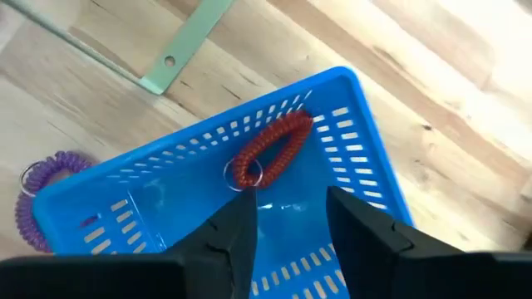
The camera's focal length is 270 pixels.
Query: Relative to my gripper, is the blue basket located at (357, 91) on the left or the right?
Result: I'm going with right.
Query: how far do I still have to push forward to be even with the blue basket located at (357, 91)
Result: Looks like 0.031 meters.
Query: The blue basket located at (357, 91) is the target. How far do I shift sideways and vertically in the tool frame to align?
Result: It's 0.030 meters right and 0.037 meters up.
